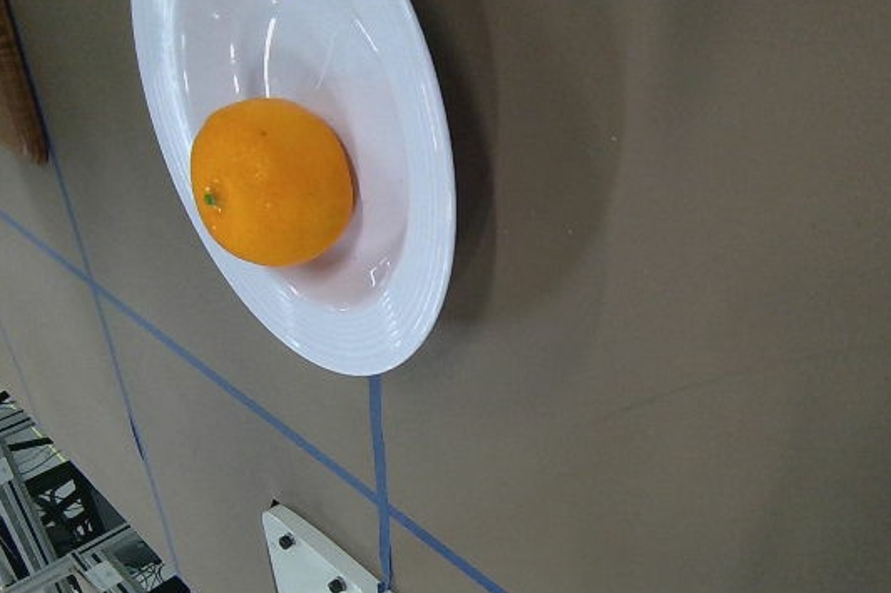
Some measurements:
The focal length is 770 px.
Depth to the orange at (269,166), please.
Around 31.8 centimetres

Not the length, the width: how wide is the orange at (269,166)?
Around 6.7 centimetres

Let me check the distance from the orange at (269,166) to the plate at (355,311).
Around 7.1 centimetres

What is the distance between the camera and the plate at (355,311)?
Around 34.8 centimetres

